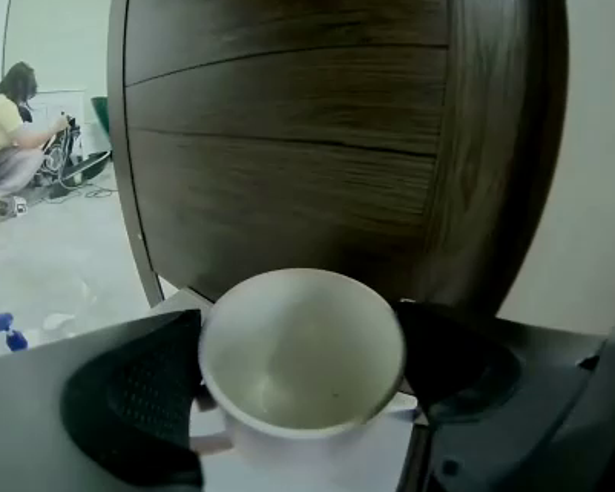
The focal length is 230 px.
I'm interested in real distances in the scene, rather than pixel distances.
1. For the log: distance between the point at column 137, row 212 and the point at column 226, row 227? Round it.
21cm.
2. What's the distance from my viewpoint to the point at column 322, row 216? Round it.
16cm.
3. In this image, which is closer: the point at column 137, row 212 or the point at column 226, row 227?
The point at column 226, row 227.
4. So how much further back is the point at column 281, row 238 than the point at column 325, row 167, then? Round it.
4cm.
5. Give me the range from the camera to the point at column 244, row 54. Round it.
13cm.
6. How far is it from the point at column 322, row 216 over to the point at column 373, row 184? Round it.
4cm.
